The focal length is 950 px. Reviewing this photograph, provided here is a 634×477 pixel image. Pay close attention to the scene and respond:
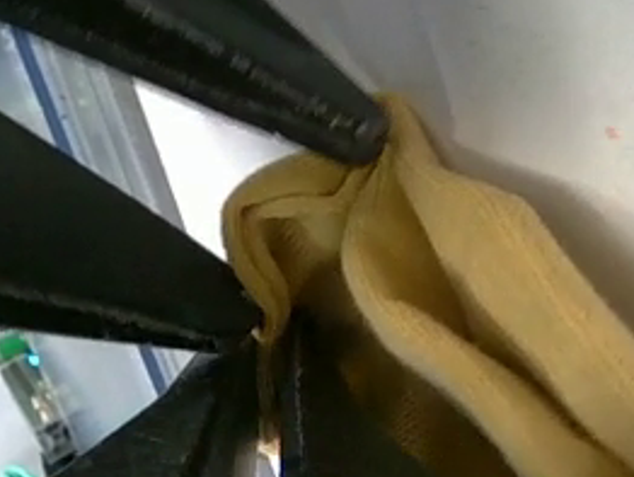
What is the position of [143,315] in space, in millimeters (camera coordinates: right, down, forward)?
(-21, 9, 114)

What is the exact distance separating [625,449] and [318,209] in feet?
0.177

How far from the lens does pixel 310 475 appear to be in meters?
0.085

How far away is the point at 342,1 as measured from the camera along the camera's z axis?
0.124 m

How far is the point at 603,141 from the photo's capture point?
92mm

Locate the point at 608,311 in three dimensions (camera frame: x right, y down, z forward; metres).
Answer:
(0.029, 0.007, 0.094)

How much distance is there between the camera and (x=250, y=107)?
0.100 meters

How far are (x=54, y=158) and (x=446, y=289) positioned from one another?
5.8 centimetres

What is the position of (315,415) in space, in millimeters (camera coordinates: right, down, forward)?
(0, 19, 101)

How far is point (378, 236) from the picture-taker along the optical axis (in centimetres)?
12.0

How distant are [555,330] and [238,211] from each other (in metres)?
0.050

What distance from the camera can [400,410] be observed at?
0.392 ft

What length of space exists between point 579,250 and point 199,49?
46mm

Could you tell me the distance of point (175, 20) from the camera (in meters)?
0.093

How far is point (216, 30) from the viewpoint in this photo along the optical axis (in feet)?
0.313

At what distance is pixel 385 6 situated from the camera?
115mm
